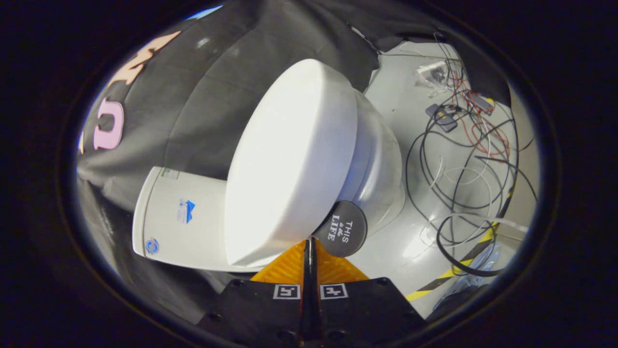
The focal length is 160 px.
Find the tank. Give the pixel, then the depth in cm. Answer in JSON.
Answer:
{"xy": [181, 217], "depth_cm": 30.2}

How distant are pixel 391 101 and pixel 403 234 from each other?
58.2 centimetres

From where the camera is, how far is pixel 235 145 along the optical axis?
1.980ft

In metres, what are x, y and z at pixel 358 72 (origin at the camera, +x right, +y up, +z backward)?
(0.233, 0.617, -0.587)

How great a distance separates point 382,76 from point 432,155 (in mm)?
573

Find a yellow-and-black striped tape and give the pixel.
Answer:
(450,273)

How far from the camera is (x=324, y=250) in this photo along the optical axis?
11.0 centimetres

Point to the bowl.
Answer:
(381, 159)

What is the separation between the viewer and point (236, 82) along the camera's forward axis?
17.93 inches

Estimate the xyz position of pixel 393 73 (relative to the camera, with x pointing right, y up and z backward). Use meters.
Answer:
(0.407, 0.611, -0.530)

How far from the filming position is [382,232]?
43.0 cm

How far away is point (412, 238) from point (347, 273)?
39.0cm

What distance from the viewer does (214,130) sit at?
1.717 ft

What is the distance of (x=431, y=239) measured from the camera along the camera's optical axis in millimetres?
298

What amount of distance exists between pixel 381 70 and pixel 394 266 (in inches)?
39.85

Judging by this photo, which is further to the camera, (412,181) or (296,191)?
(412,181)

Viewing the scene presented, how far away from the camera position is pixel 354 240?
9.7 centimetres

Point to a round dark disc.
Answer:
[340,235]

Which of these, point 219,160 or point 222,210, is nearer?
point 222,210

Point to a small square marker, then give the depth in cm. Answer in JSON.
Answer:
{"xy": [286, 291], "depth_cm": 5.7}

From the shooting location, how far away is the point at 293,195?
0.100 meters

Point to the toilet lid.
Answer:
[289, 159]

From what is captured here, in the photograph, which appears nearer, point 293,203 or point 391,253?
point 293,203
